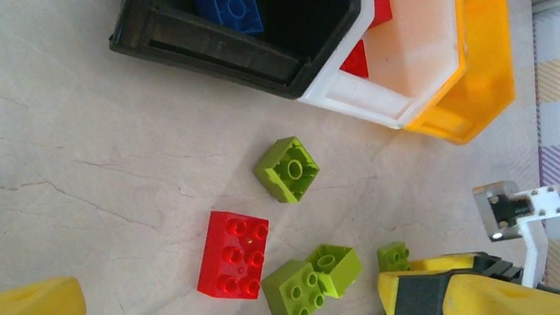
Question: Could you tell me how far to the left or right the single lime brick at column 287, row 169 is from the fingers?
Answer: Right 0.7 inches.

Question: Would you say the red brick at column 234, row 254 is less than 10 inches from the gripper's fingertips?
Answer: Yep.

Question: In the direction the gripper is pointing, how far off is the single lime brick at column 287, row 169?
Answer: 5.5 inches.

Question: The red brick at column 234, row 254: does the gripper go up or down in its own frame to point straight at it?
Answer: Down.

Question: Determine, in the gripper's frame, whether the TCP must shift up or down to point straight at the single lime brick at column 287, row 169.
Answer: Down.

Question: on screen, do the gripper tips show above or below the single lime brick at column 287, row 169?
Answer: Below.

